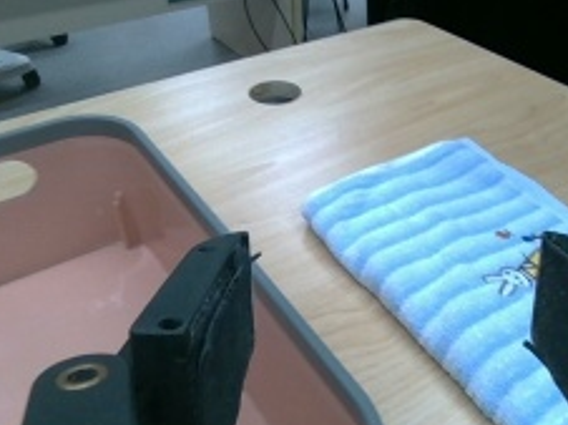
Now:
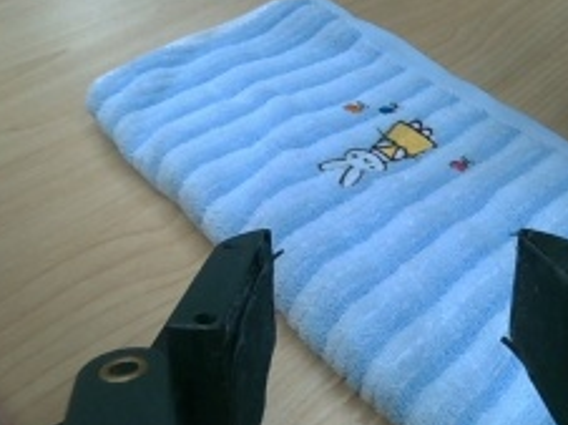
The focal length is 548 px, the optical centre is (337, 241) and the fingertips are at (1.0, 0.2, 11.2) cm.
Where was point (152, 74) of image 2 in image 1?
[353, 193]
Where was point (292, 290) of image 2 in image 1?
[472, 367]
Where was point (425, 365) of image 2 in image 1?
out of view
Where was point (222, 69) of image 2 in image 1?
[401, 193]
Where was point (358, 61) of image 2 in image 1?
[502, 196]
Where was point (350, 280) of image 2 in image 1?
[515, 365]
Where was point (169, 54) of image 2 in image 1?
[363, 178]
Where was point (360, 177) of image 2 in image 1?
[514, 290]
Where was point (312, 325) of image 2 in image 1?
[488, 395]
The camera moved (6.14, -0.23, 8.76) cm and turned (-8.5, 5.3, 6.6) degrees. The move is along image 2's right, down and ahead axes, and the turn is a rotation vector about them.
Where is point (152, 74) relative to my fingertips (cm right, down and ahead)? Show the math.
Match in image 1: (353, 193)
Lens distortion: small
Without the rotation = (353, 193) rotated by (8.5, -5.3, -6.6) degrees = (291, 111)
Disparity in x = 291 - 152 = 139 px
Pixels from centre = 291 - 337 = -46 px
Depth = (focal length * move right - pixels from centre * move ahead) / disparity = (548 * 6.14 - (-46) * 8.76) / 139 = (3364.72 - (-402.96)) / 139 = 3767.68 / 139 = 27.1 cm
Right of the camera: about -9.2 cm
Down from the camera: about -8.4 cm
From the fingertips = (right, down, depth) - fingertips = (-9.2, -8.4, 27.1) - (1.0, 0.2, 11.2) = (-10.2, -8.6, 15.9) cm
Between the fingers? no
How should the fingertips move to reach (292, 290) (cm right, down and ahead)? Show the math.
Match in image 1: (472, 367)
Lens distortion: small
Without the rotation = (472, 367) rotated by (8.5, -5.3, -6.6) degrees = (426, 269)
Disparity in x = 426 - 292 = 134 px
Pixels from centre = 426 - 337 = 89 px
Depth = (focal length * move right - pixels from centre * move ahead) / disparity = (548 * 6.14 - 89 * 8.76) / 134 = (3364.72 - 779.64) / 134 = 2585.08 / 134 = 19.3 cm
Right of the camera = (x - centre x) * depth / focal length = (292 - 337) * 19.3 / 548 = -1.6 cm
Down from the camera = (y - centre y) * depth / focal length = (290 - 241) * 19.3 / 548 = 1.7 cm
From the fingertips = (right, down, depth) - fingertips = (-1.6, 1.7, 19.3) - (1.0, 0.2, 11.2) = (-2.6, 1.5, 8.1) cm
Between the fingers? no
